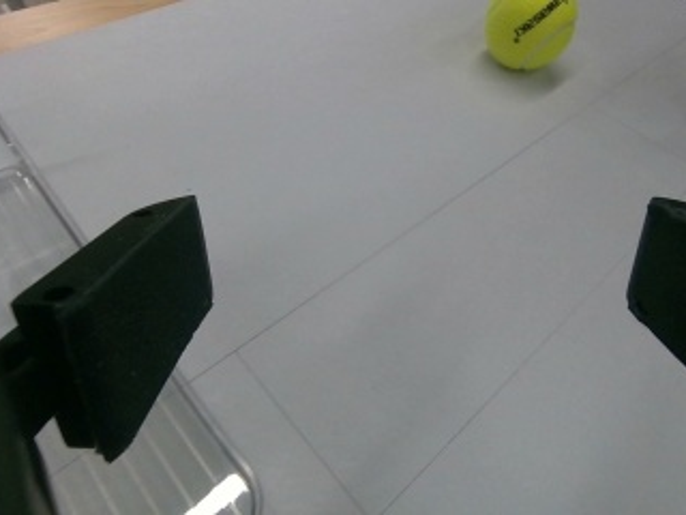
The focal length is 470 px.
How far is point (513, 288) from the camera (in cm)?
23.7
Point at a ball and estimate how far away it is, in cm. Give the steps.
Pixel: (532, 31)
Edge pixels: (485, 35), (571, 35)
Span in pixels = 571 - 485 = 86 px
Physical span ~ 6.1 cm
Depth = focal length * physical span / span in pixels = 470 * 6.1 / 86 = 33.3 cm
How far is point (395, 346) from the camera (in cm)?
21.0
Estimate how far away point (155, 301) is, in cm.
7.6
